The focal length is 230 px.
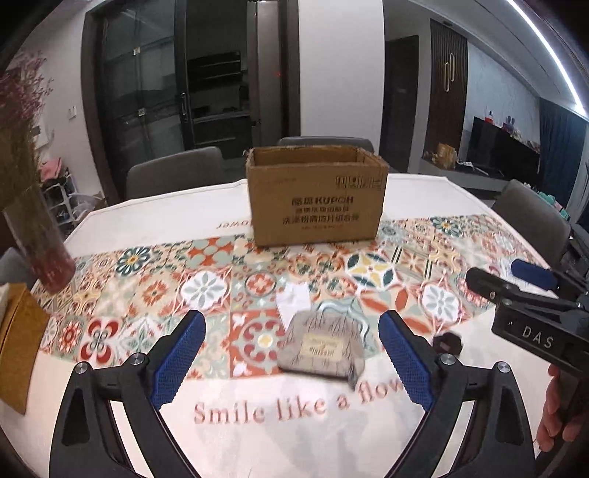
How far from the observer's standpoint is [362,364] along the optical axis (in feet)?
0.76

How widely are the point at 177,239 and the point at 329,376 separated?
0.40 m

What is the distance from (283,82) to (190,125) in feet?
2.27

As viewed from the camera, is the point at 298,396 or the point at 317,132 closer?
the point at 298,396

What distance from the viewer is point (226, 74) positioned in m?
2.52

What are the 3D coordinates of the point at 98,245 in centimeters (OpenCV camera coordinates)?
(-52.0, -1.3, 44.2)

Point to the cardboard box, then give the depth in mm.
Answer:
(316, 198), 357 mm

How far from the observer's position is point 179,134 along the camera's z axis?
1.30 m

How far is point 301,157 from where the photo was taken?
0.45 metres

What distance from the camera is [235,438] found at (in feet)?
0.56

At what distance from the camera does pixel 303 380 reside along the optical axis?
227 mm

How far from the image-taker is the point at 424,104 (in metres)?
1.98

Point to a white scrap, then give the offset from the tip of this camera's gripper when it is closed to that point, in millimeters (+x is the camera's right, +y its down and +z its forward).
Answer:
[294, 298], offset (4, 32, 183)

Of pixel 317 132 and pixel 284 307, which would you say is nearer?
pixel 284 307

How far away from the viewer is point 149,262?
38.8 cm

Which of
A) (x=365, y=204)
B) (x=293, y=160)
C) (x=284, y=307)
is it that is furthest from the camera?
(x=293, y=160)

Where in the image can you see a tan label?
(324, 345)

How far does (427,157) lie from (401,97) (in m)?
1.16

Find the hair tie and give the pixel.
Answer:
(447,343)

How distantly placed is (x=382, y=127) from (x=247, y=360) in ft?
13.17

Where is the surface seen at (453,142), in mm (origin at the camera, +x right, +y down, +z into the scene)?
(2140, -1434, 2173)
